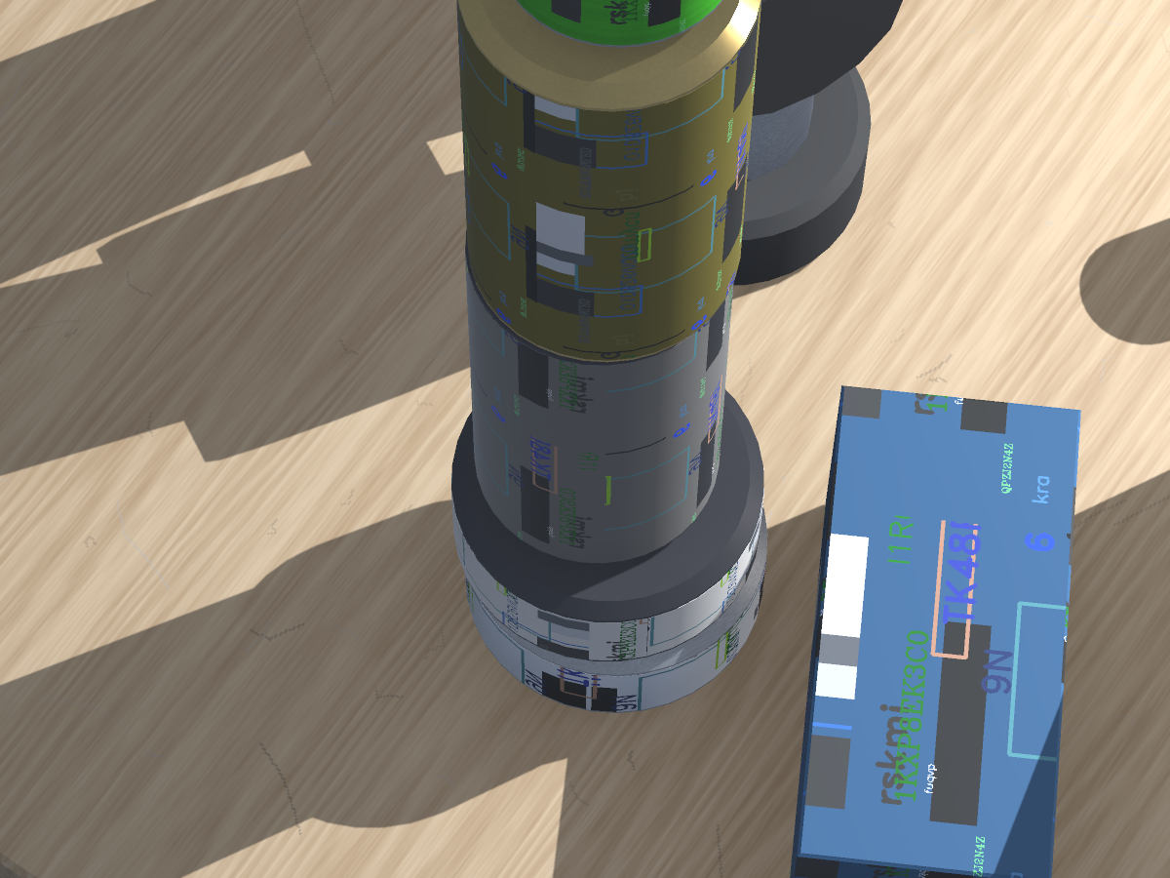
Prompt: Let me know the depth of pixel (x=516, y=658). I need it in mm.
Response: 1083

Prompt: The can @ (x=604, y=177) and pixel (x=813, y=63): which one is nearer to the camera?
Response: can @ (x=604, y=177)

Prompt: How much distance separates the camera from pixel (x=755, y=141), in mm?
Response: 1116

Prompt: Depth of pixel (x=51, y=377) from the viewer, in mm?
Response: 1144

